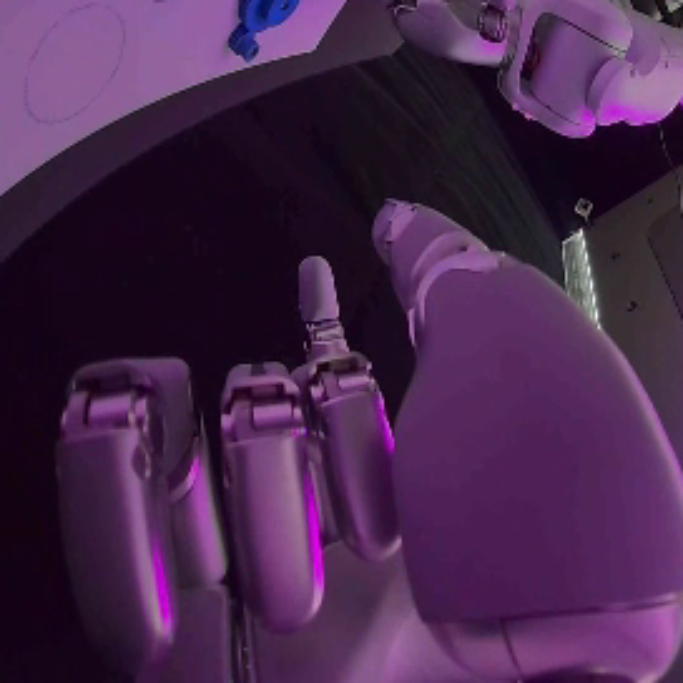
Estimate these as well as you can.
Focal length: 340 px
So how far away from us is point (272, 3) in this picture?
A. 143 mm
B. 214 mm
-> B. 214 mm
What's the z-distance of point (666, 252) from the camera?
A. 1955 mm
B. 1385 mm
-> B. 1385 mm
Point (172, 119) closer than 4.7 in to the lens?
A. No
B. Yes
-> A. No
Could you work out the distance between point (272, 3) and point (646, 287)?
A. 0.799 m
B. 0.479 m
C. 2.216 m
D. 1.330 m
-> C. 2.216 m
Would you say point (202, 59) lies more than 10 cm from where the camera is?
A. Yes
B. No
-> A. Yes
